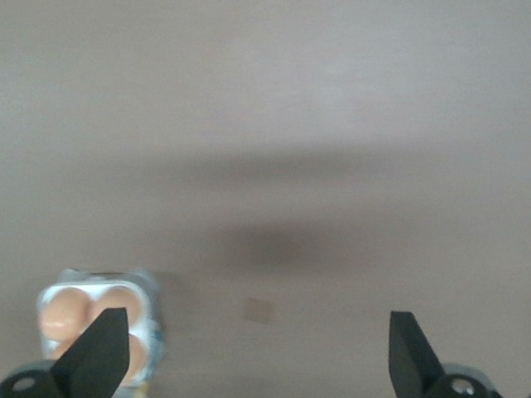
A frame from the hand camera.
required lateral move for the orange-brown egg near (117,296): left
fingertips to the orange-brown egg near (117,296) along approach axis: 9.3 inches
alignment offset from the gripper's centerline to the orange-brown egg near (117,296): left by 5.8 inches, then down by 3.7 inches
